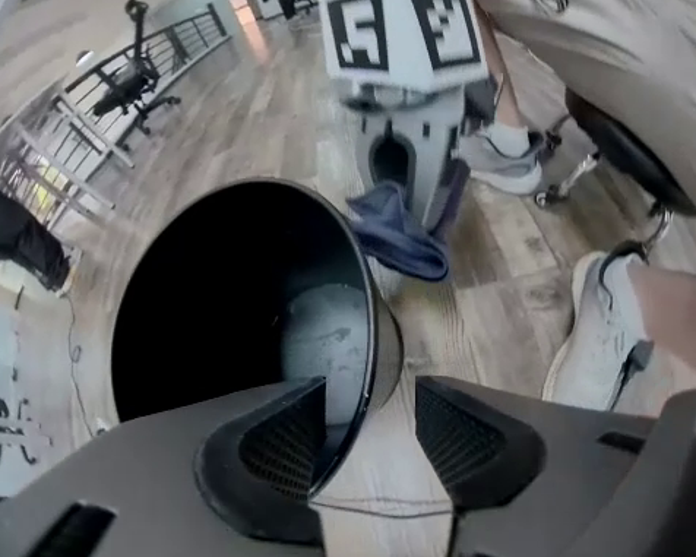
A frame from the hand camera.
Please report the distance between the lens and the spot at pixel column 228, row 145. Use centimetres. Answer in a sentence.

Looking through the camera, the spot at pixel column 228, row 145 is about 68.6cm away.

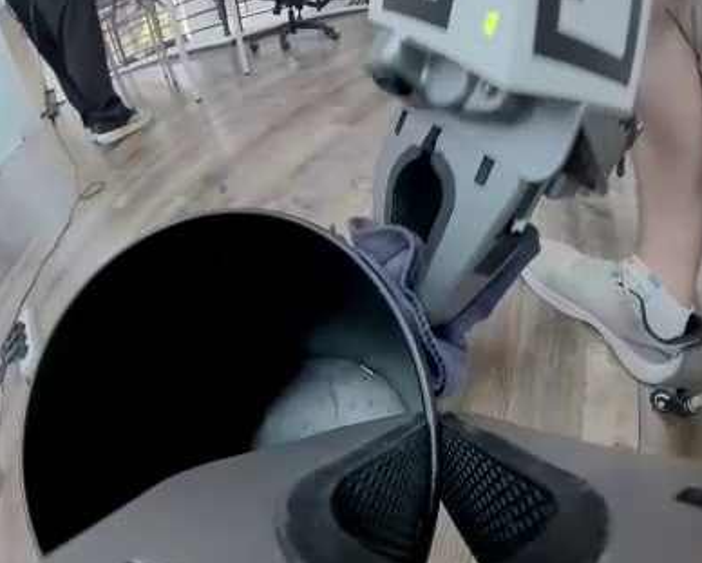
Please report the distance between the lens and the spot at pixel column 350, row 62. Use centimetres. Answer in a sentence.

Looking through the camera, the spot at pixel column 350, row 62 is about 120.4cm away.

